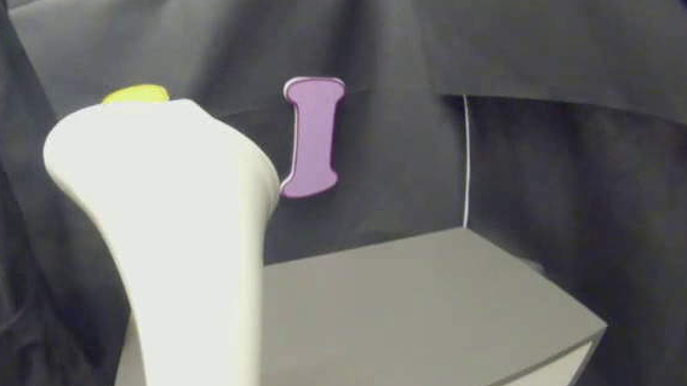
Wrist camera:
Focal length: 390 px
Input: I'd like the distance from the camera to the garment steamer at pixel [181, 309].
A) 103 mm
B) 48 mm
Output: A) 103 mm
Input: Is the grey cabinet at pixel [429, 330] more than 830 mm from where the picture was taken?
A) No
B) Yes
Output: A) No
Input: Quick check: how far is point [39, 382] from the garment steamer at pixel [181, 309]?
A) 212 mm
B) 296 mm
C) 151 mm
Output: B) 296 mm
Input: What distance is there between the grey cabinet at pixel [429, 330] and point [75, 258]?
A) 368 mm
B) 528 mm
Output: A) 368 mm
